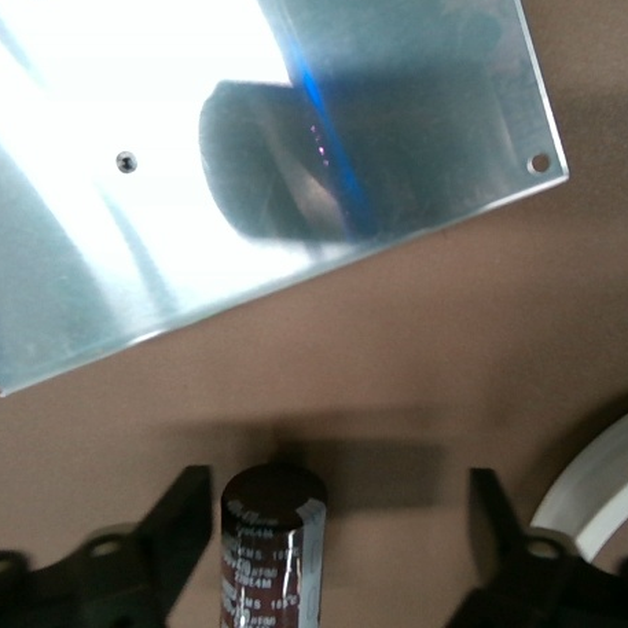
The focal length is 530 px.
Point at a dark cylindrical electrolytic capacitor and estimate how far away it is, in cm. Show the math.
Position in the image: (275, 500)
Edge pixels: (223, 545), (322, 545)
Span in the image = 322 - 223 = 99 px
True span ≈ 2.7 cm
Depth = focal length * true span / span in the image = 530 * 2.7 / 99 = 14.5 cm
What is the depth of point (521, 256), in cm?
14.6
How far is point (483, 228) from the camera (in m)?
0.143
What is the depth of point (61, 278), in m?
0.109
